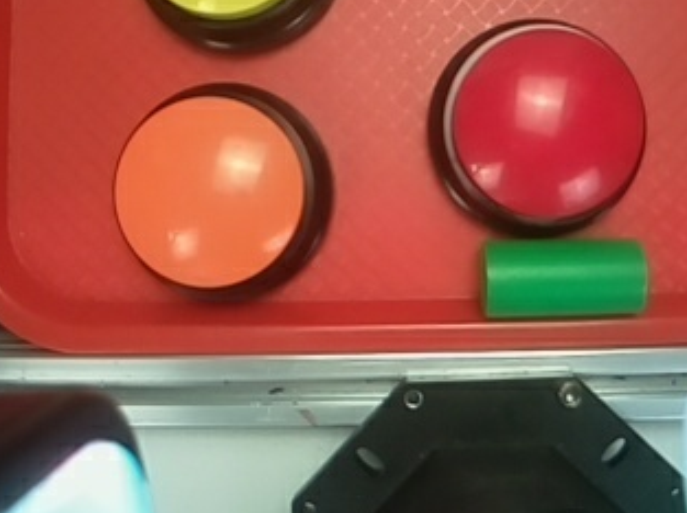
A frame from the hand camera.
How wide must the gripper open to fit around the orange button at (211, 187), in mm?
About 69 millimeters
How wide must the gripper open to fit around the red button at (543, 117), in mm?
About 75 millimeters
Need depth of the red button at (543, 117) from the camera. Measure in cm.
About 26.1 centimeters
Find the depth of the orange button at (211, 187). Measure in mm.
About 261 millimeters
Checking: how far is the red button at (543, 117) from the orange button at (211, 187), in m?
About 0.122 meters
